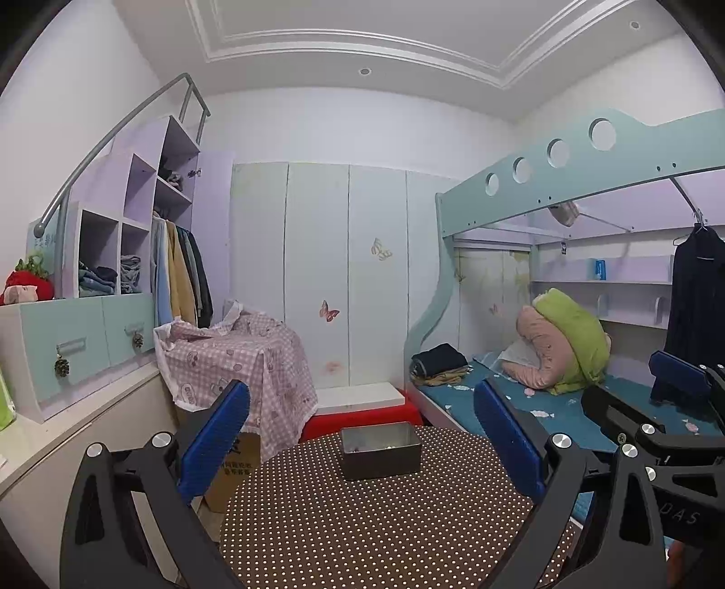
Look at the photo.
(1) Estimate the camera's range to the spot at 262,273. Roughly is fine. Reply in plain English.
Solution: About 166 cm from the camera.
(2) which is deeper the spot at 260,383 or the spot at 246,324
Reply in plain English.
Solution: The spot at 246,324, by depth.
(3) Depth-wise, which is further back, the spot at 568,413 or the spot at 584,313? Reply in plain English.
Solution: The spot at 584,313 is the farther one.
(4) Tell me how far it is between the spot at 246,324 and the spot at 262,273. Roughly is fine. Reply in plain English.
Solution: That's roughly 34 cm.
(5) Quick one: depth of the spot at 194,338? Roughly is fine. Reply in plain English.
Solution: Roughly 107 cm from the viewpoint.
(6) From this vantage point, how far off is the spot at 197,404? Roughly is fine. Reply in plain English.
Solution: Somewhere near 90 cm.
